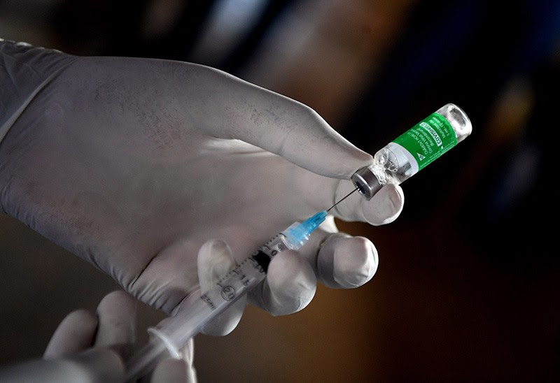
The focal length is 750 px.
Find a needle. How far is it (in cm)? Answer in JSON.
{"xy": [342, 199], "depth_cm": 29.6}
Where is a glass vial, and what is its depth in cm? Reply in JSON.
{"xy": [414, 149], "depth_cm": 28.6}
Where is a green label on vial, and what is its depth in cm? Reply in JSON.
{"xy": [428, 139], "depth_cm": 28.7}
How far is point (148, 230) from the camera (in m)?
0.325
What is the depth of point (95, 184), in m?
0.325
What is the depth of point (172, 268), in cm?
31.9
